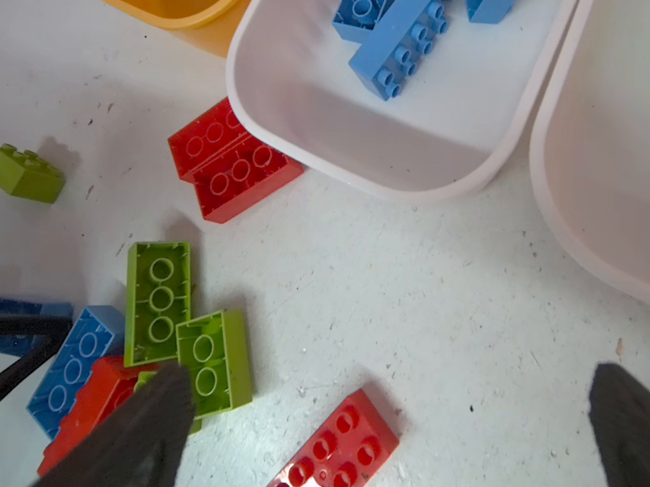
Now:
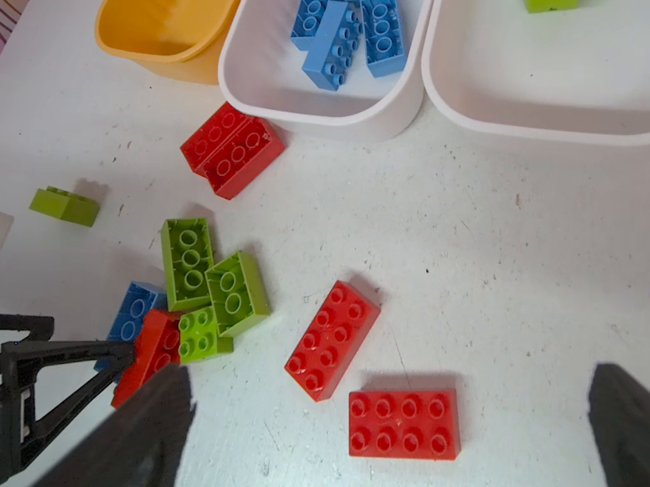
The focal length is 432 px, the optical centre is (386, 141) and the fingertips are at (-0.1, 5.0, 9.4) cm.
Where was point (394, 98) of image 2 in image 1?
[479, 182]
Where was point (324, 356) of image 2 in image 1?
out of view
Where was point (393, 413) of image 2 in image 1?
out of view
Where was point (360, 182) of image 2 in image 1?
[398, 250]
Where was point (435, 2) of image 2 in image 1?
[569, 37]
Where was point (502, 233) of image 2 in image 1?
[588, 389]
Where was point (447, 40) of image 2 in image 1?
[569, 101]
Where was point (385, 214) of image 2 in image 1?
[425, 307]
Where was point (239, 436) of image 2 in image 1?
out of view
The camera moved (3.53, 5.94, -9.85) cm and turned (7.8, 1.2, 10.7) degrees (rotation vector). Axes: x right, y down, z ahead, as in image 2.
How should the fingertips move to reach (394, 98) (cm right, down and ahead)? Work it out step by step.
Match in image 1: (479, 182)
Lens distortion: small
With the camera's turn undone = (479, 182) rotated by (-7.8, -1.2, -10.7) degrees = (483, 224)
Disparity in y = 224 - 98 = 126 px
Pixels from centre = 224 - 141 = 83 px
Depth = (focal length * move down - pixels from centre * move ahead) / disparity = (432 * 5.94 - 83 * (-9.85)) / 126 = (2566.08 - (-817.55)) / 126 = 3383.63 / 126 = 26.9 cm
Right of the camera ≈ 0.5 cm
Down from the camera ≈ -2.5 cm
From the fingertips = (right, down, depth) - fingertips = (0.5, -2.5, 26.9) - (-0.1, 5.0, 9.4) = (0.6, -7.5, 17.5) cm
Between the fingers? no
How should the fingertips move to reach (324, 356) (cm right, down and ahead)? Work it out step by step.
Match in image 1: out of view, so can't triangulate
Depth by eye ≈ 27.9 cm
Right of the camera ≈ -4.0 cm
Down from the camera ≈ 13.0 cm
From the fingertips = (right, down, depth) - fingertips = (-4.0, 13.0, 27.9) - (-0.1, 5.0, 9.4) = (-3.9, 8.0, 18.5) cm
Between the fingers? no
